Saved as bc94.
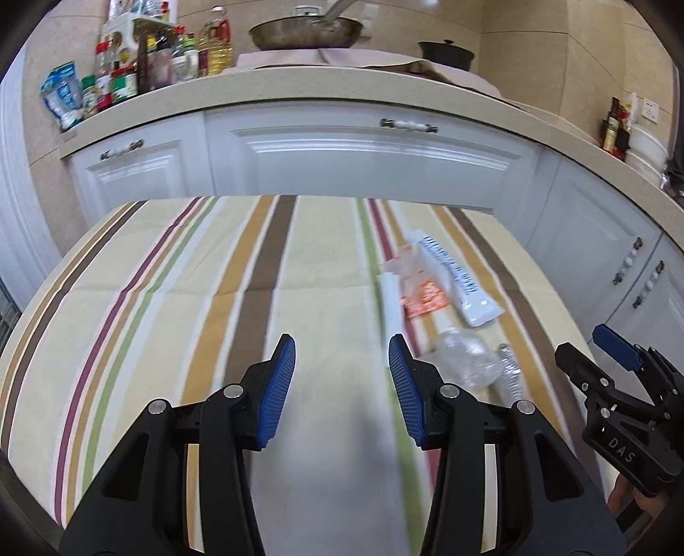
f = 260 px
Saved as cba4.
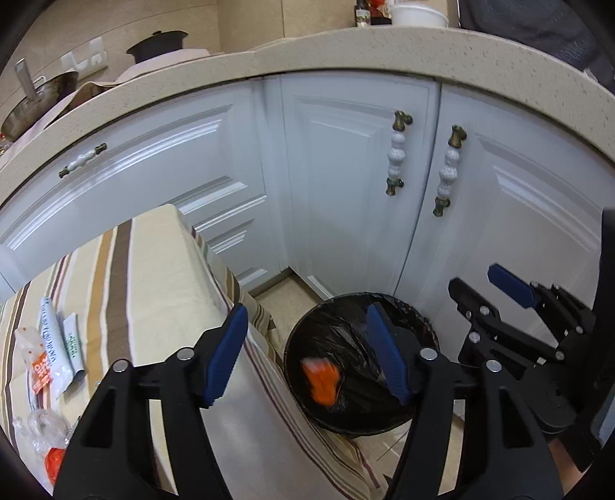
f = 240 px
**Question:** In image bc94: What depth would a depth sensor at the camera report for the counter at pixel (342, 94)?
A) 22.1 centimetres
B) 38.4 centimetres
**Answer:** B

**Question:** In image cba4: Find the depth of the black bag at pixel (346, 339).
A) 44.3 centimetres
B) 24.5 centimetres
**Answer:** A

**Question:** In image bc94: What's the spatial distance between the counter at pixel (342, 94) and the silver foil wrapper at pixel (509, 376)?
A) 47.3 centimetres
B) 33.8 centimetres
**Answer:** A

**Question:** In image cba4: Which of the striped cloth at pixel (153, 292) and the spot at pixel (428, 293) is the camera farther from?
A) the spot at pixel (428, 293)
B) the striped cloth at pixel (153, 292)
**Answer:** A

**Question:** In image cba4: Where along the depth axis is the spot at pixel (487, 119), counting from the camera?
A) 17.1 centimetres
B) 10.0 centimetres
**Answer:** A

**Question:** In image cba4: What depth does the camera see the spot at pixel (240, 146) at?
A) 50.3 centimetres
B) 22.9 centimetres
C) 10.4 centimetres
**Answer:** A

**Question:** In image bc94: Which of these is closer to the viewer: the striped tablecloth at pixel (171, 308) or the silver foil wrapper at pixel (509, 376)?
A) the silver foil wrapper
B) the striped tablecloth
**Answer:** A

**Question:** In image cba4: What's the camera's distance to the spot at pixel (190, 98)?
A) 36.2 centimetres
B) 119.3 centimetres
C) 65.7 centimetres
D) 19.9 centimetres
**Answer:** A

